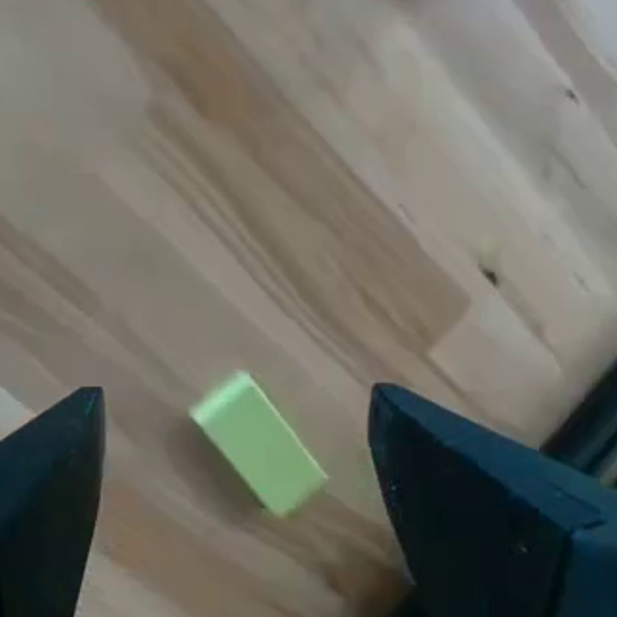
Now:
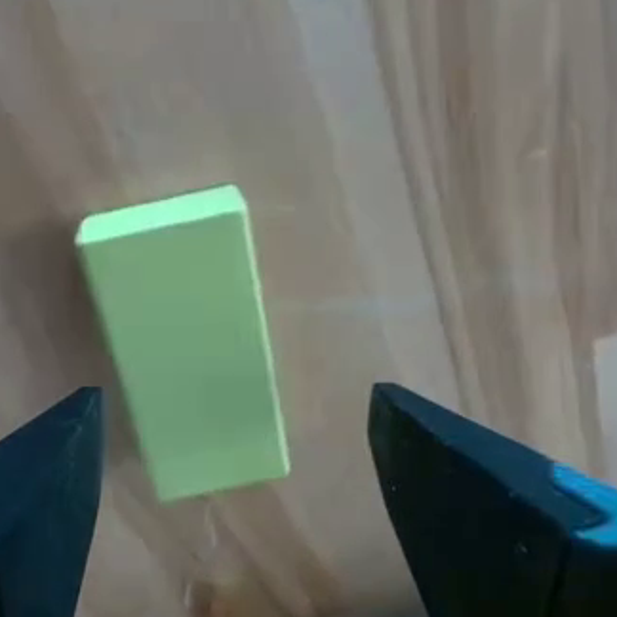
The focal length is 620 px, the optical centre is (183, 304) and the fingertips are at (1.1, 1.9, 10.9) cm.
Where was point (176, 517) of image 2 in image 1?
[291, 531]
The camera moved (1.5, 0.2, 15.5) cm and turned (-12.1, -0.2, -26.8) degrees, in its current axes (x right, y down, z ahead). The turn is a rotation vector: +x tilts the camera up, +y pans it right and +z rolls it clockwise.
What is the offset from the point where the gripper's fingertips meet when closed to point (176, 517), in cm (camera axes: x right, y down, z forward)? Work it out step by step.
Match in image 1: (291, 531)
Lens distortion: small
Without the rotation = (291, 531) rotated by (12.1, 0.2, 26.8) degrees = (208, 418)
Parallax in y = 418 - 517 = -99 px
Pixels from centre = 418 - 304 = 114 px
Depth = (focal length × move down - pixels from centre × move ahead) / parallax = (620 × 0.2 - 114 × 15.5) / (-99) = (124 - 1767) / (-99) = -1643 / (-99) = 16.6 cm
Right of the camera = (x - centre x) × depth / focal length = (176 - 183) × 16.6 / 620 = -0.2 cm
Down from the camera = (y - centre y) × depth / focal length = (517 - 304) × 16.6 / 620 = 5.7 cm
From the fingertips = (right, down, depth) - fingertips = (-0.2, 5.7, 16.6) - (1.1, 1.9, 10.9) = (-1.3, 3.8, 5.7) cm
Between the fingers? no
